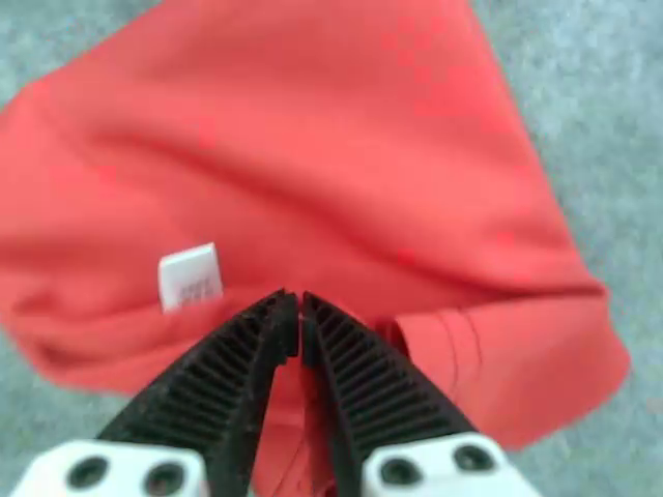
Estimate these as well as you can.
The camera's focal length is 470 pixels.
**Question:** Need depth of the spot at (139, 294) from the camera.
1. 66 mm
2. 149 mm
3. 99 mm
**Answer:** 2

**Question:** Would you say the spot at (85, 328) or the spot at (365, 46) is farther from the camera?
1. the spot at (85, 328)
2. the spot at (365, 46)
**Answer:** 1

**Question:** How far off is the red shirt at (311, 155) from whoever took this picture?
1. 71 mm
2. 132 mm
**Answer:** 2

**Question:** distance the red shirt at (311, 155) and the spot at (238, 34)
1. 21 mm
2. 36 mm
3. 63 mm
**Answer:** 2

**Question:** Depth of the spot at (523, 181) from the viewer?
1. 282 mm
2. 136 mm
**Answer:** 2

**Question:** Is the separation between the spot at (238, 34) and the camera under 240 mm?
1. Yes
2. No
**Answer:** 1

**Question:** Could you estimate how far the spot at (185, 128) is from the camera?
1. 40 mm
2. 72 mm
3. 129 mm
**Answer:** 3

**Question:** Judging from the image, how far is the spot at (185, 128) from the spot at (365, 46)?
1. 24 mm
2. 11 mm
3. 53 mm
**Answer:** 3

